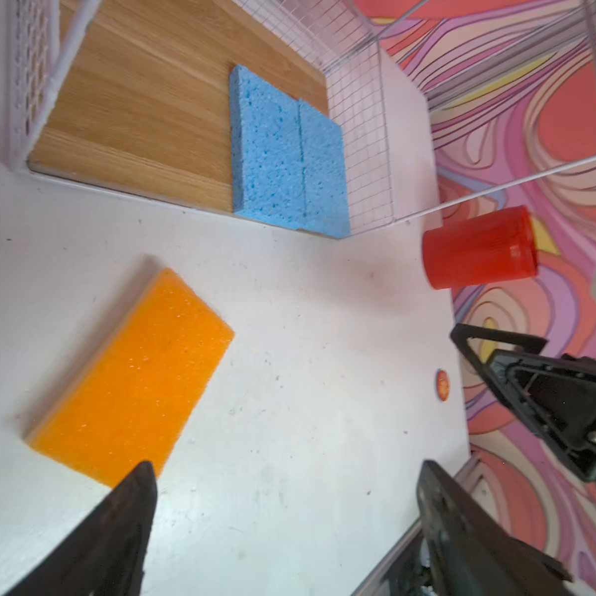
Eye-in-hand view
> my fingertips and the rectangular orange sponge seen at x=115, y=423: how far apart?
about 5.5 inches
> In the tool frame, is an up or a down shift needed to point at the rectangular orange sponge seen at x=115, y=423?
down
